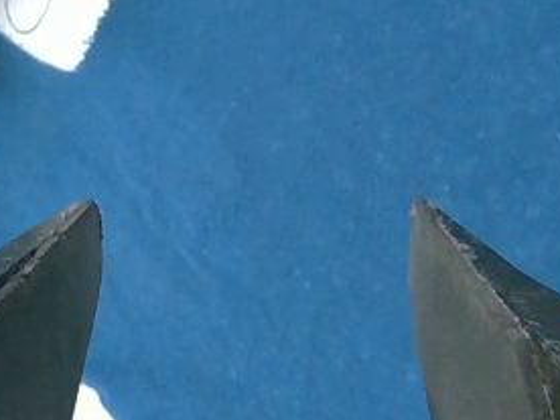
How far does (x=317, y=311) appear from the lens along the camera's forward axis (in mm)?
305

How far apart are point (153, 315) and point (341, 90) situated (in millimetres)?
133

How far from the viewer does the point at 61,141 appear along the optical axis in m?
0.380

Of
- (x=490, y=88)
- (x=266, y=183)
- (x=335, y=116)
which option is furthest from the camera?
(x=266, y=183)

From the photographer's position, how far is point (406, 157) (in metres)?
0.279

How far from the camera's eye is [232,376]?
0.330m

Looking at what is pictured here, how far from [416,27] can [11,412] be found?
207mm

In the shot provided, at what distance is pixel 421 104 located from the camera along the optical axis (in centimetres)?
27.5

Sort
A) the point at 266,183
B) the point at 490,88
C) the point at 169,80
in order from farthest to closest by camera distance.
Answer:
the point at 169,80
the point at 266,183
the point at 490,88

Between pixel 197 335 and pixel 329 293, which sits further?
pixel 197 335

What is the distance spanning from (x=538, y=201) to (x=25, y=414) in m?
0.189

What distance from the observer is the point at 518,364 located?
8.1 centimetres

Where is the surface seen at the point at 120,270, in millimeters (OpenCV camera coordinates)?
(-72, 27, 363)

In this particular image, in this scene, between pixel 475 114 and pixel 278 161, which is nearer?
pixel 475 114

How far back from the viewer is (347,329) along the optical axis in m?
0.298

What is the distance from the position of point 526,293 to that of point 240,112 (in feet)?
0.749

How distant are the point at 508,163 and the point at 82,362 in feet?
0.547

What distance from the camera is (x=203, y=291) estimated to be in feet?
1.103

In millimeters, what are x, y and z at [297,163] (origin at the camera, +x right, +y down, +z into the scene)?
(7, -18, 305)

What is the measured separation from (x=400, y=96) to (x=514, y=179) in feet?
0.161

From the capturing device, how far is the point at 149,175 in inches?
13.76

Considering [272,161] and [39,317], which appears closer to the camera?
[39,317]

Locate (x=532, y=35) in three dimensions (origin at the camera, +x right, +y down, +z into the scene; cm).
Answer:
(8.1, -5.6, 25.0)
